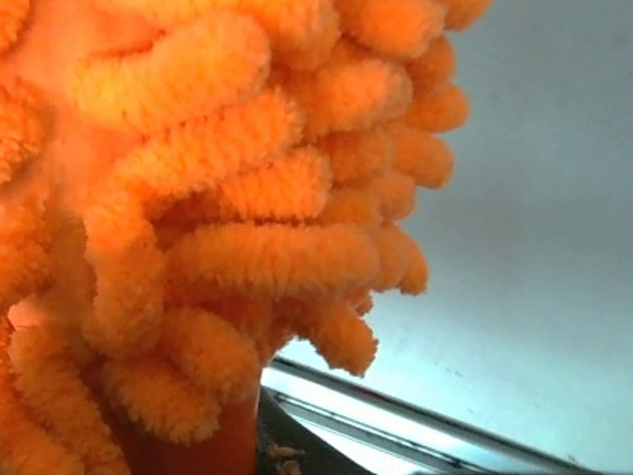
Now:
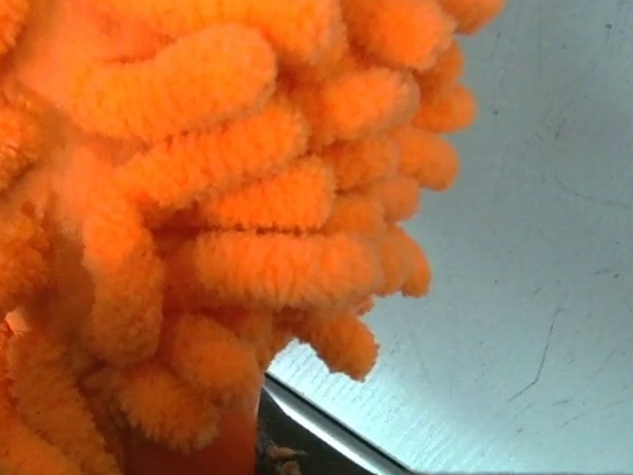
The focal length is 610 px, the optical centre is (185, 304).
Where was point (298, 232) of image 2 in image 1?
moved
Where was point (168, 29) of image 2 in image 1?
moved
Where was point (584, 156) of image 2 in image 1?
hidden
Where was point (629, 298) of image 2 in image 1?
hidden
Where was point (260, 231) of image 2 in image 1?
moved
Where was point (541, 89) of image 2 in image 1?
hidden
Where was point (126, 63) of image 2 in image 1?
moved
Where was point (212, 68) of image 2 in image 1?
moved
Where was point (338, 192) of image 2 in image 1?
moved
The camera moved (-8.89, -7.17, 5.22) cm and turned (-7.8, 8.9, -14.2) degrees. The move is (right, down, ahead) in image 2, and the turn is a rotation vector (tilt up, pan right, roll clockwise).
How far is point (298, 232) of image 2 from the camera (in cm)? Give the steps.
Same point in image 1: it moved, so can't triangulate
Estimated depth ≈ 7.1 cm
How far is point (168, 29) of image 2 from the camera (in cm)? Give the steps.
Same point in image 1: it moved, so can't triangulate
Estimated depth ≈ 6.3 cm
